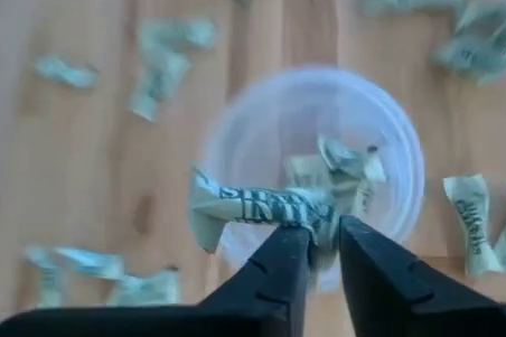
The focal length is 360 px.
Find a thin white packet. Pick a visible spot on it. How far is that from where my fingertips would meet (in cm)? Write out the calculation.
Where the fingertips would meet: pixel (328, 227), depth ≈ 10.9 cm
Thin white packet: pixel (466, 187), depth ≈ 22.5 cm
Forward = object depth - fingertip depth = 22.5 - 10.9 = 11.6 cm
Right of the fingertips ≈ 9.7 cm
Down from the fingertips ≈ -0.5 cm
Total distance = sqrt(forward^2 + right^2 + down^2) = sqrt(11.6^2 + 9.7^2 + (-0.5)^2) = 15.1 cm
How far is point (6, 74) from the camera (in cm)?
34.4
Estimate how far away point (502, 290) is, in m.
0.22
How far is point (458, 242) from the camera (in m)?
0.23
